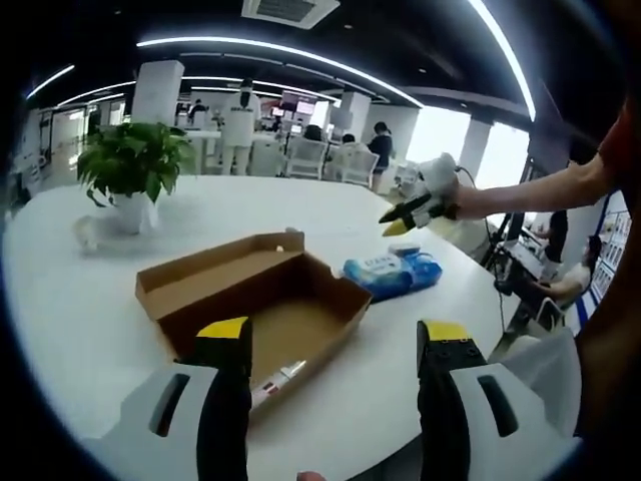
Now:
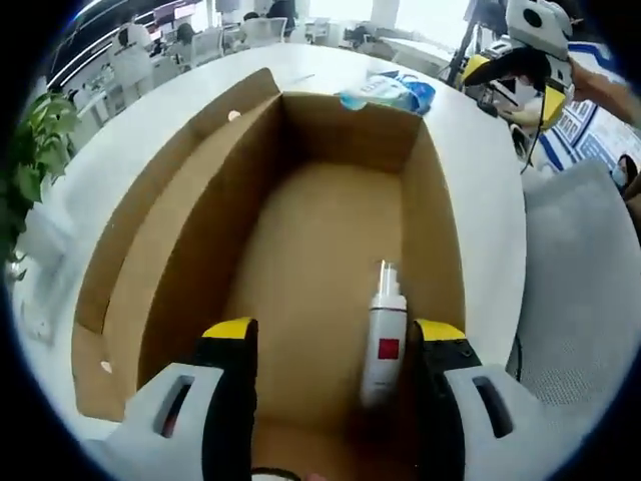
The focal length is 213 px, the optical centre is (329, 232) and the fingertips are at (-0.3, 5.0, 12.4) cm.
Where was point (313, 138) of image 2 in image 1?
[313, 284]
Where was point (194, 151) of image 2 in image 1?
[245, 257]
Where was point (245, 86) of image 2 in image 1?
[289, 237]
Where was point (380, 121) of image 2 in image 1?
[349, 290]
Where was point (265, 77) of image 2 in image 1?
[300, 237]
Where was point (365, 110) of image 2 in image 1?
[341, 282]
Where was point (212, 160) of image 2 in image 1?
[251, 272]
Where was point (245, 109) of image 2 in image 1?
[286, 249]
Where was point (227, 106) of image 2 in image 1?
[278, 241]
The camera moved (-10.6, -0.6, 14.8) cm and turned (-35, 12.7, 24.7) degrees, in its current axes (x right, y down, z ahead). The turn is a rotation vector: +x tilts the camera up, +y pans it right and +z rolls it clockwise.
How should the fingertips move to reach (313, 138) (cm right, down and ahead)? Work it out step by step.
Same point in image 1: (313, 284)
Lens distortion: small
Corrected for the turn = (313, 284) rotated by (35, -12.7, -24.7) degrees = (258, 166)
Shift in x = 258 - 313 = -55 px
Pixels from centre = 258 - 329 = -71 px
Depth = (focal length × move right - pixels from centre × move ahead) / shift = (213 × (-10.6) - (-71) × 14.8) / (-55) = (-2257.8 - (-1050.8)) / (-55) = -1207 / (-55) = 21.9 cm
Right of the camera ≈ -1.7 cm
Down from the camera ≈ -10.4 cm
From the fingertips = (right, down, depth) - fingertips = (-1.7, -10.4, 21.9) - (-0.3, 5.0, 12.4) = (-1.4, -15.4, 9.5) cm
Between the fingers? no
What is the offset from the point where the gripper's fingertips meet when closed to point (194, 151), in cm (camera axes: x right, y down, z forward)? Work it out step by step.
Same point in image 1: (245, 257)
Lens distortion: too large to triangulate
Depth by eye ≈ 21.9 cm
Right of the camera ≈ -17.4 cm
Down from the camera ≈ -10.4 cm
From the fingertips = (right, down, depth) - fingertips = (-17.4, -10.4, 21.9) - (-0.3, 5.0, 12.4) = (-17.1, -15.4, 9.5) cm
Between the fingers? no
